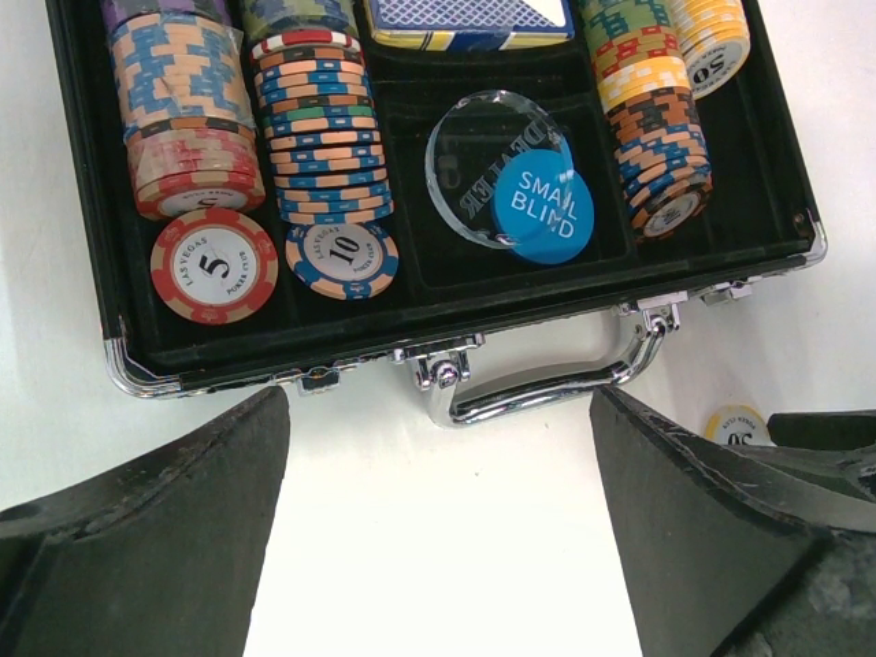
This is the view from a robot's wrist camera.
how much distance between gripper fingers and the metal handle
10.1 cm
